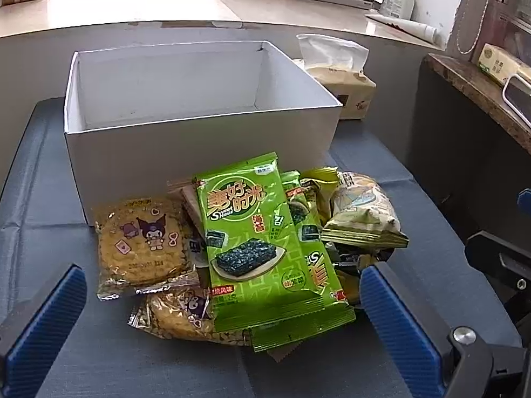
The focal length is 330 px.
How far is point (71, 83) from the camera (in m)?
0.33
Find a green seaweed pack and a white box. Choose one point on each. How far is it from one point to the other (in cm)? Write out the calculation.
Green seaweed pack: at (260, 273), depth ≈ 23.2 cm
White box: at (164, 110), depth ≈ 49.6 cm
Difference in the image plane ≈ 20.3 cm
Depth difference = 49.6 − 23.2 = 26.4 cm
Distance = √(difference in the image plane² + depth difference²) = √(20.3² + 26.4²) = 33.3 cm
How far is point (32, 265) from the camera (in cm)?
28.3
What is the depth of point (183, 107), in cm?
50.3
